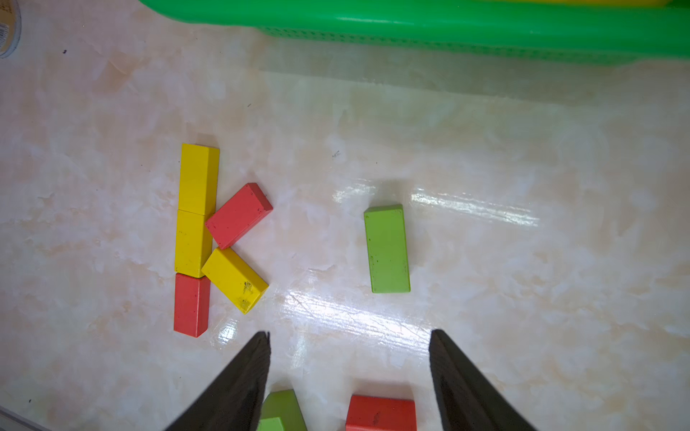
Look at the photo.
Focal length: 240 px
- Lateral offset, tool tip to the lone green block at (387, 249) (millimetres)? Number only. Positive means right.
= 31
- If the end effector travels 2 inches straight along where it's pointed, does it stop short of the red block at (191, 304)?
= yes
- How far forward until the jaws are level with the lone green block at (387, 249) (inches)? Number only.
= 3.6
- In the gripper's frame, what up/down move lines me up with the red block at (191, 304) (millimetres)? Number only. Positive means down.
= 105
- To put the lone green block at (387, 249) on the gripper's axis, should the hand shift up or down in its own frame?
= down
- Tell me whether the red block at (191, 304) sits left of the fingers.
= yes
